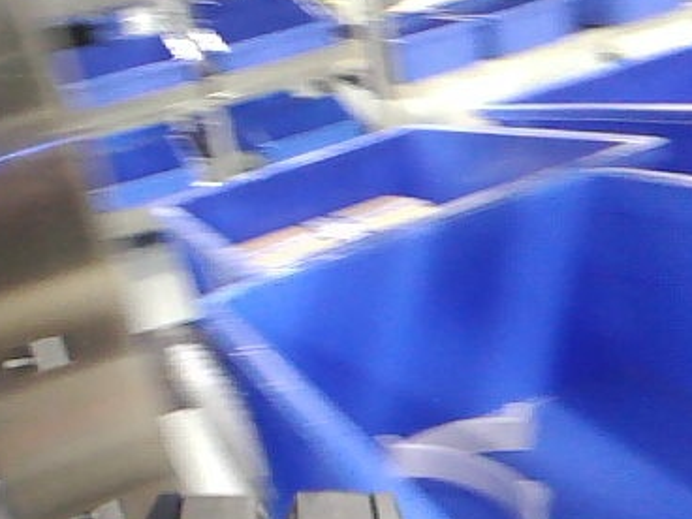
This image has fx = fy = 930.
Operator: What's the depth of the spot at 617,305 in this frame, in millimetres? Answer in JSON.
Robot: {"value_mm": 713}
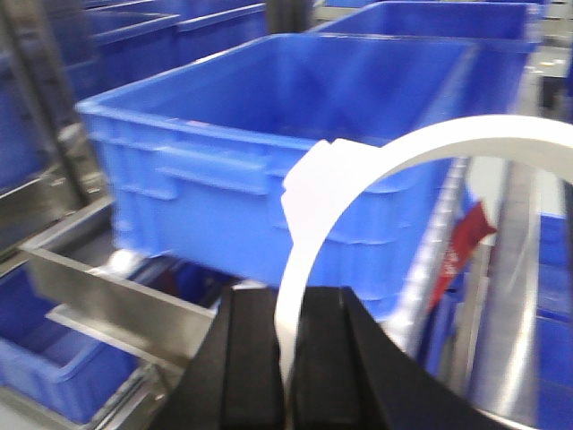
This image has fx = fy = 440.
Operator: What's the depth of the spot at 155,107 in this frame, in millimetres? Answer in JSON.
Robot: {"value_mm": 517}
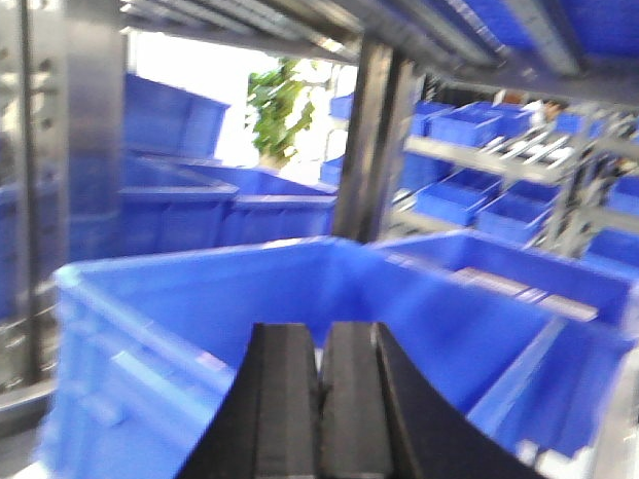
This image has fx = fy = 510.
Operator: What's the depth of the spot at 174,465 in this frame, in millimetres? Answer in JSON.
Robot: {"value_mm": 350}
